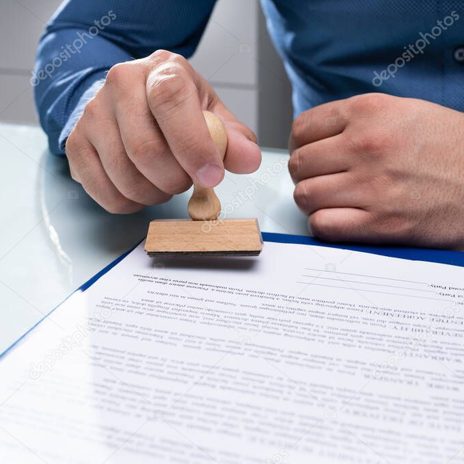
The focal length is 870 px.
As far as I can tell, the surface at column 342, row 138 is 22.2 in from the camera.
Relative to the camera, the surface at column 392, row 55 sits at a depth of 28.5 in.
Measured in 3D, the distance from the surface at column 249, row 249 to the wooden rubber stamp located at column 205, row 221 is 1.5 in.
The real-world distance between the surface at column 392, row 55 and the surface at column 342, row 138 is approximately 7.7 in.
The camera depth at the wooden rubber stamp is 20.8 in.
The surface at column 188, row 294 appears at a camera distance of 19.0 in.
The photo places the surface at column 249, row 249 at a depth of 20.0 in.
